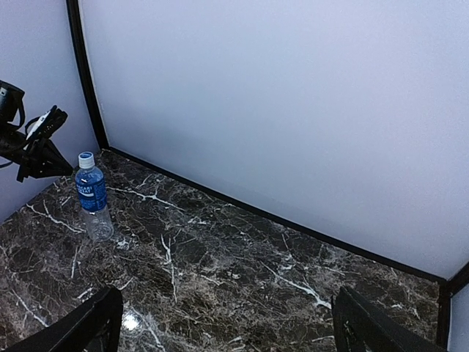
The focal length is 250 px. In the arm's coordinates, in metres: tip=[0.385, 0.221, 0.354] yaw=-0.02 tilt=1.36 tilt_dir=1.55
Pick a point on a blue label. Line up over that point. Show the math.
Blue label: at (91, 193)
Spot straight below the gripper: below the image
Gap right in the image ≈ -0.270 m
Gap up in the image ≈ 0.291 m
Image right, in the arm's axes = (cos(yaw), sin(yaw)) = (cos(-0.02), sin(-0.02)) = (1.000, -0.020)
Image up, in the arm's axes = (-sin(yaw), cos(yaw)) = (0.020, 1.000)
Move = gap right × image right + gap up × image up = -0.270 × (1.000, -0.020) + 0.291 × (0.020, 1.000) = (-0.264, 0.296) m
Target = tip + move = (0.385, 0.221) + (-0.264, 0.296) = (0.121, 0.517) m
Distance to move = √((-0.264)² + 0.296²) = 0.397 m
Lined up before the move (within 0.02 m)? 0.397 ≥ 0.02, so no
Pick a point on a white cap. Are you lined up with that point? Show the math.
White cap: at (85, 158)
Spot straight below the gripper: below the image
Gap right in the image ≈ -0.279 m
Gap up in the image ≈ 0.323 m
Image right, in the arm's axes = (cos(yaw), sin(yaw)) = (cos(-0.02), sin(-0.02)) = (1.000, -0.020)
Image up, in the arm's axes = (-sin(yaw), cos(yaw)) = (0.020, 1.000)
Move = gap right × image right + gap up × image up = -0.279 × (1.000, -0.020) + 0.323 × (0.020, 1.000) = (-0.273, 0.329) m
Target = tip + move = (0.385, 0.221) + (-0.273, 0.329) = (0.112, 0.550) m
Distance to move = √((-0.273)² + 0.329²) = 0.428 m
Lined up (within 0.02 m)? 0.428 ≥ 0.02, so no
